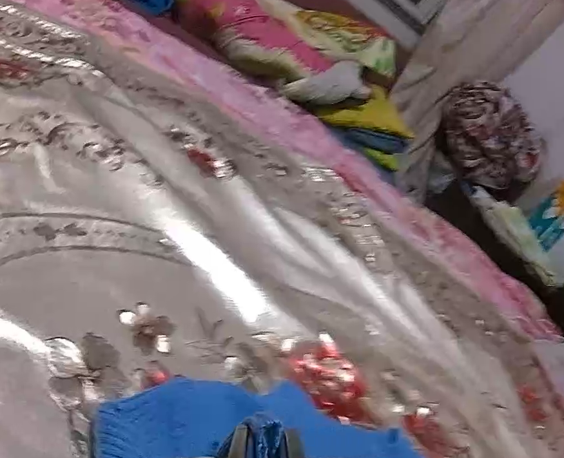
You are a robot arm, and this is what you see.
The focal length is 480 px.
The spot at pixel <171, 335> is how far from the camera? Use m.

0.302 m.

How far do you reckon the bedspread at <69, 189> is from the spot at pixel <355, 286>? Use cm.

32.5 cm.

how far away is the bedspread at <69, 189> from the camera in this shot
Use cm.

33.4 cm.

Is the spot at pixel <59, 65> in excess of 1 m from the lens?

No.

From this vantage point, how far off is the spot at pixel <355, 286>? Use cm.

53.3 cm.

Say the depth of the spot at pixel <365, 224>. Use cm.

67.0 cm.

